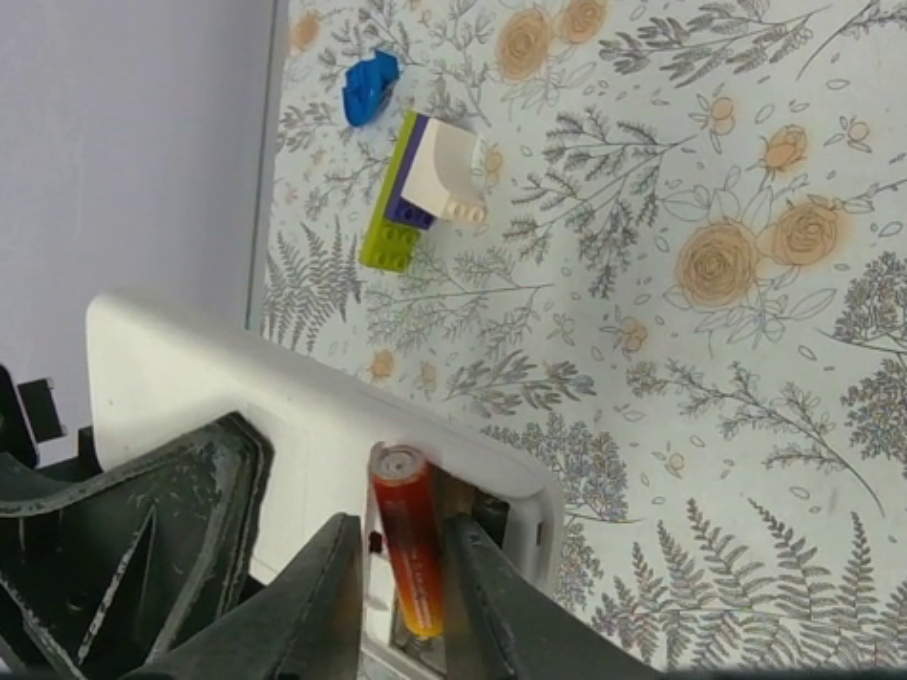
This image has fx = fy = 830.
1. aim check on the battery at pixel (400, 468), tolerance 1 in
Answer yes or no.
Yes
